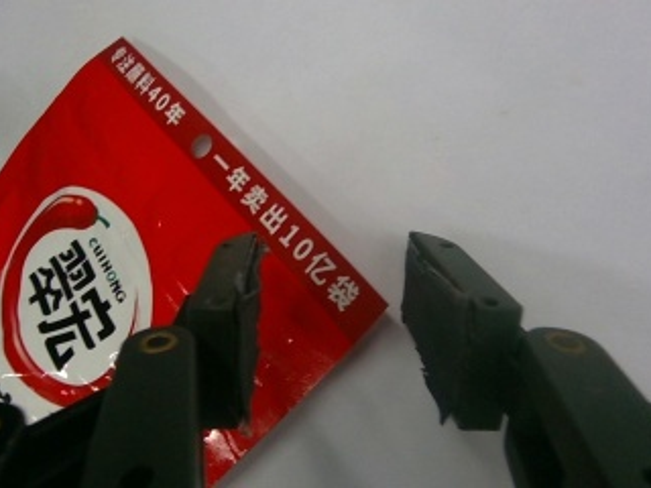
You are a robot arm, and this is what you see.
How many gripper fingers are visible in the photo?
Two gripper fingers are visible.
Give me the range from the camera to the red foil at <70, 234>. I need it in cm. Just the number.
15.0
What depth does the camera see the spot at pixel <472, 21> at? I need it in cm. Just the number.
13.0
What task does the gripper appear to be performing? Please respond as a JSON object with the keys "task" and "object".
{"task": "positioning the open gripper around the corner of an item, apparently to grasp it", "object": "red packet"}
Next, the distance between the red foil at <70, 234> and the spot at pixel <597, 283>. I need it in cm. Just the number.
15.9
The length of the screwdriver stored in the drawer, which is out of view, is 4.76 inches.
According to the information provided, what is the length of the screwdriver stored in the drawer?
The screwdriver stored in the drawer is 4.76 inches long.
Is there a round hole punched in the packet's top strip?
Yes, the packet's top strip has a round hole punched in it.
